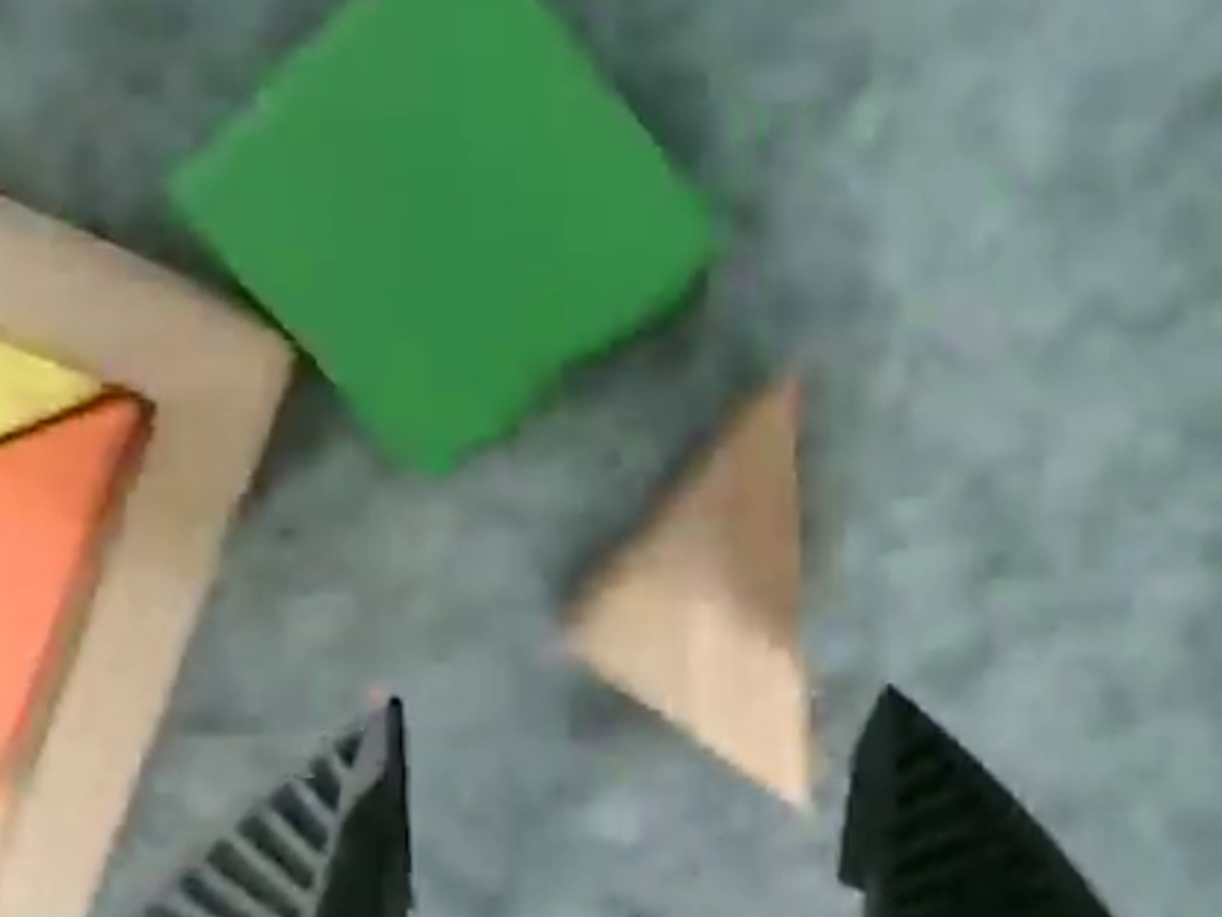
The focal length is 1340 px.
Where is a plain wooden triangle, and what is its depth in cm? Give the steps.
Location: (717, 604)
Opposite edges: (574, 599), (801, 591)
Span in pixels = sqrt((801 - 574)^2 + (599 - 591)^2) = 227 px
Actual span: about 2.2 cm
Distance from the camera = focal length * actual span / span in pixels = 1340 * 2.2 / 227 = 13.0 cm
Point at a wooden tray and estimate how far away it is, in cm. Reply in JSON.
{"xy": [173, 501], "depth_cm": 12.6}
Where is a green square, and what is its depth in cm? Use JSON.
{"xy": [442, 176], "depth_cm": 11.4}
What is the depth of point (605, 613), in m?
0.129
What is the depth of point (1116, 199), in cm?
12.4
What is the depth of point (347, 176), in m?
0.114
